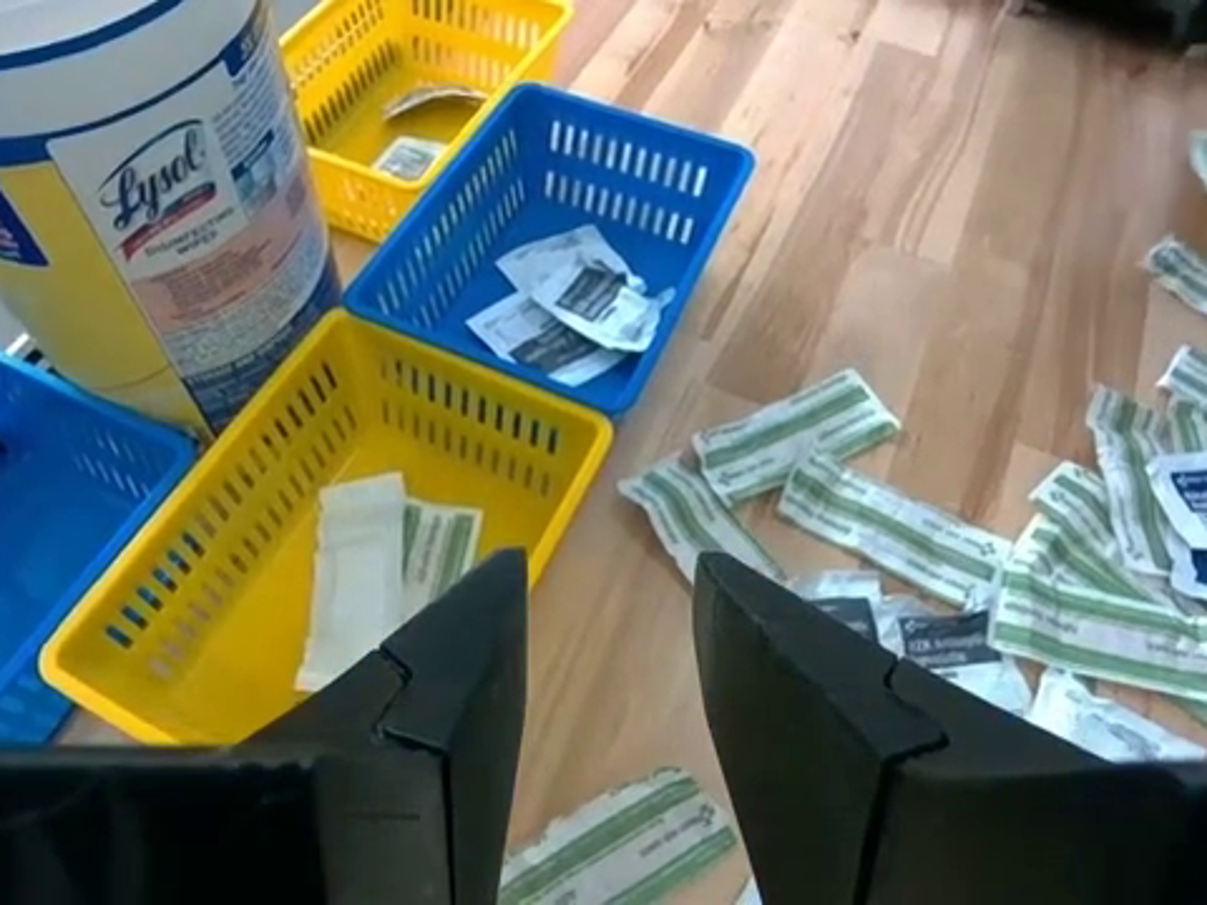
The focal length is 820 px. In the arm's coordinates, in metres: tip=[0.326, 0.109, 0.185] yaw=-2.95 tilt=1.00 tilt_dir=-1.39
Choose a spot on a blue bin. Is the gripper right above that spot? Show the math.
Blue bin: at (579, 214)
Spot straight below the gripper: (570, 868)
Error right in the image ≈ 0.008 m
Error up in the image ≈ 0.284 m
Image right, in the arm's axes = (cos(yaw), sin(yaw)) = (cos(-2.95), sin(-2.95)) = (-0.982, -0.190)
Image up, in the arm's axes = (-sin(yaw), cos(yaw)) = (0.190, -0.982)
Move = error right × image right + error up × image up = 0.008 × (-0.982, -0.190) + 0.284 × (0.190, -0.982) = (0.046, -0.280) m
Target = tip + move = (0.326, 0.109) + (0.046, -0.280) = (0.372, -0.171) m
Distance to move = √(0.046² + (-0.280)²) = 0.284 m
Lined up (within 0.02 m)? 0.284 ≥ 0.02, so no
